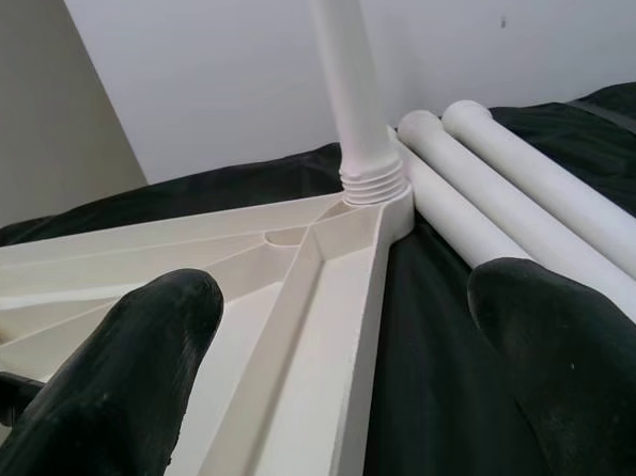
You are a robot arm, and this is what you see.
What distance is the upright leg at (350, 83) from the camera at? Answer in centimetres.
31.4
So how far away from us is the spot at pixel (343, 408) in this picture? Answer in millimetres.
175
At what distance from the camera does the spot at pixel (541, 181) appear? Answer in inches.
12.3
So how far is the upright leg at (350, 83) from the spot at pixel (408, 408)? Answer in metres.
0.223
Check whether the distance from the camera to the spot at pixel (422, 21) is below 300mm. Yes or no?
No.
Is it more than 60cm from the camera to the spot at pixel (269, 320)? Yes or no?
No.
